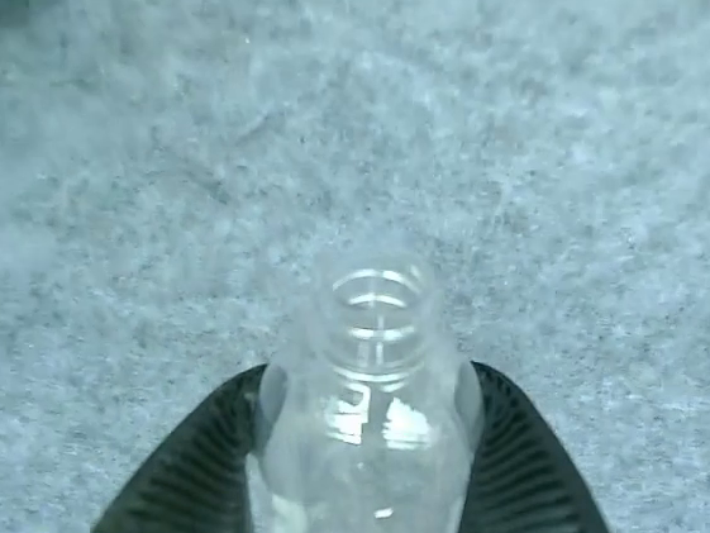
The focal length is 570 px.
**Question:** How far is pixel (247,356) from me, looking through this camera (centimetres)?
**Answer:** 18

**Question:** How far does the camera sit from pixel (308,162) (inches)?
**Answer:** 6

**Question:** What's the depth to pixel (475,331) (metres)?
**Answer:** 0.17

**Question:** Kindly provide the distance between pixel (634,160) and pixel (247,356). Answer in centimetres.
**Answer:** 13

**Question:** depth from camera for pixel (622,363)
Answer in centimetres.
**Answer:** 17

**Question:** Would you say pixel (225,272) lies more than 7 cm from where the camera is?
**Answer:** yep

